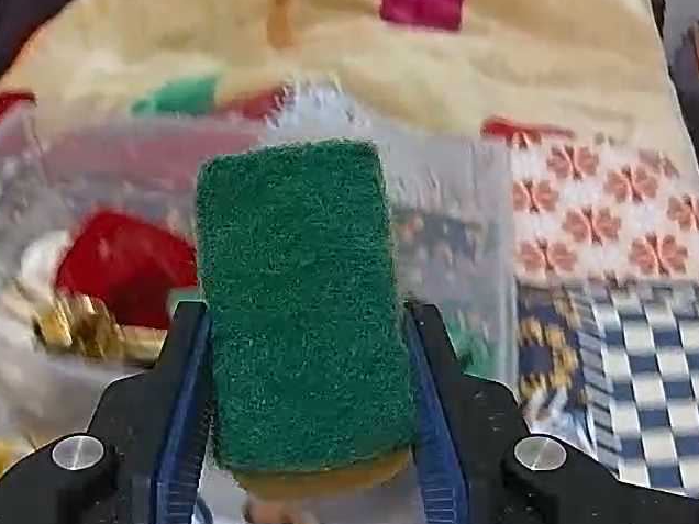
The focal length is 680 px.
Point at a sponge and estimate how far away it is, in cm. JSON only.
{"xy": [310, 372], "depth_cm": 10.1}
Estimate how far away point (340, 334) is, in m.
0.104
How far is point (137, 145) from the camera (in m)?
0.345
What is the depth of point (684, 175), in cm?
47.6
